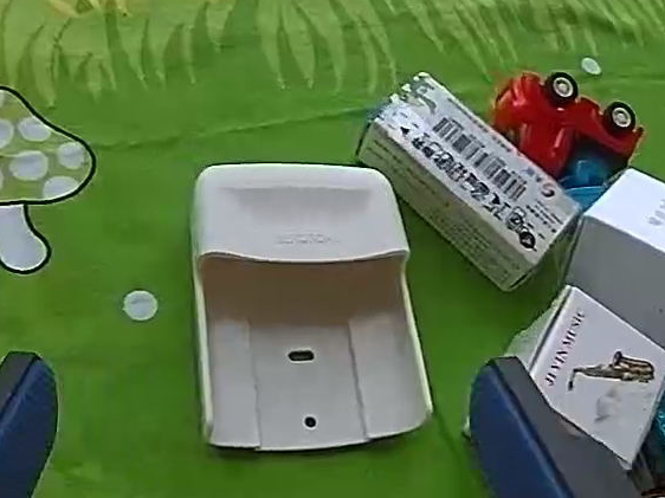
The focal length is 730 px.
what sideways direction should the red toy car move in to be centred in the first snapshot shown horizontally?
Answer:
left
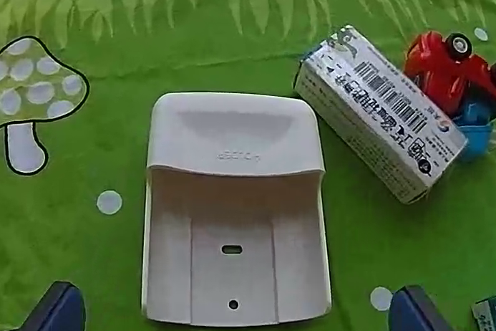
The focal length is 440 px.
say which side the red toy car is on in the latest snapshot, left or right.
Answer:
right
